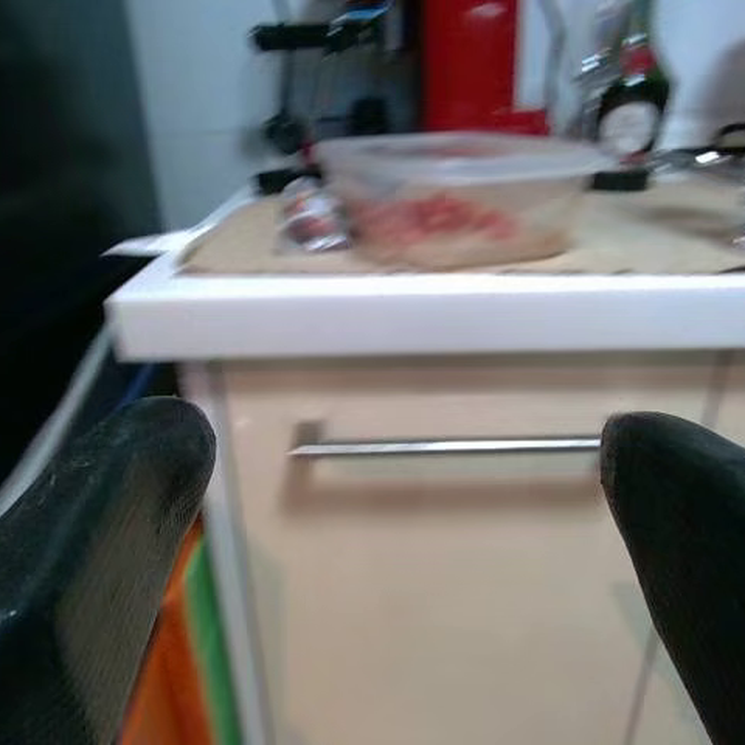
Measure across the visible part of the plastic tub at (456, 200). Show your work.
True size: about 13.8 cm
Edge pixels: (346, 205), (583, 195)
Size in the image = sqrt((583 - 346)^2 + (205 - 195)^2) = 237 px
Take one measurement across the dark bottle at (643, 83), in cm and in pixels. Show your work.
True size: about 6.4 cm
Edge pixels: (617, 76), (670, 91)
Size in the image = sqrt((670 - 617)^2 + (91 - 76)^2) = 55 px
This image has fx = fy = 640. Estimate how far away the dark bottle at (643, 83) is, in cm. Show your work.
Distance from the camera = focal length * true size / size in the image = 640 * 6.4 / 55 = 74.5 cm
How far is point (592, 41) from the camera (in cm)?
69.8
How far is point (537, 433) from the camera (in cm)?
38.3
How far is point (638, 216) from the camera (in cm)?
47.6
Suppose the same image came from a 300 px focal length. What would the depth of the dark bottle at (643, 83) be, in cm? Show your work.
Distance from the camera = focal length * true size / size in the image = 300 * 6.4 / 55 = 34.9 cm
